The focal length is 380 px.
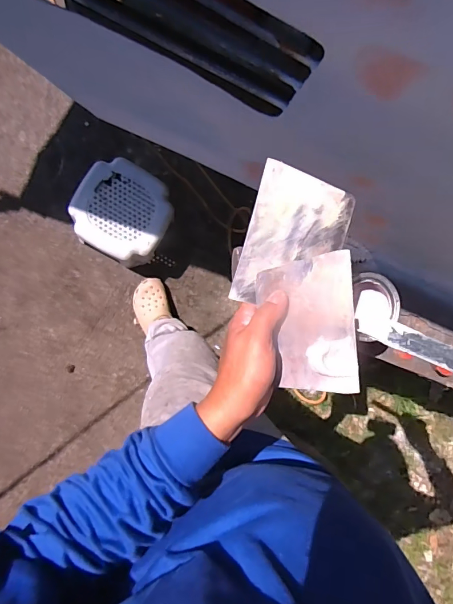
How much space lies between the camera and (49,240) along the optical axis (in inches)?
50.12

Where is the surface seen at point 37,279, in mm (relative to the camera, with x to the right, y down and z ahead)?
(-625, -74, 1269)

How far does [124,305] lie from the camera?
1322 mm

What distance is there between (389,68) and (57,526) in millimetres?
485

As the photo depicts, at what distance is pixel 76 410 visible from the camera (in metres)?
1.32

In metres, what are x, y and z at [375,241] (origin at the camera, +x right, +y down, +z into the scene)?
(0.280, -0.113, 0.723)

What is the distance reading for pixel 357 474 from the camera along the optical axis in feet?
4.76

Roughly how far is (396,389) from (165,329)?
89.1 cm

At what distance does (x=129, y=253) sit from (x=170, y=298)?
257 mm

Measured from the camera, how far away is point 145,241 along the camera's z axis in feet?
3.83

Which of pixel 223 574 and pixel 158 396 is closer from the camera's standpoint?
pixel 223 574

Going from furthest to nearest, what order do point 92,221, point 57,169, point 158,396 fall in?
1. point 57,169
2. point 92,221
3. point 158,396

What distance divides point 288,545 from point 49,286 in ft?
3.91

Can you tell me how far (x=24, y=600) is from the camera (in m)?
0.26

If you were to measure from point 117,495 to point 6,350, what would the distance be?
1.12 metres

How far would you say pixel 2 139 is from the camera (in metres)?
1.23

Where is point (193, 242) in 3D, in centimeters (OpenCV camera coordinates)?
(-11.9, -21.3, 137.2)

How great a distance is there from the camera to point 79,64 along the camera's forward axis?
1.809ft

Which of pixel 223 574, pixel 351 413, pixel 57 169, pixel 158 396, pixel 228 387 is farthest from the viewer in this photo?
pixel 351 413

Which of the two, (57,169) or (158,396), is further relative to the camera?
(57,169)

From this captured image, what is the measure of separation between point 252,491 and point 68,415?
1117mm

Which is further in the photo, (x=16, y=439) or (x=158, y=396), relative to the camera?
(x=16, y=439)

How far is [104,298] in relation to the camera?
1.30m
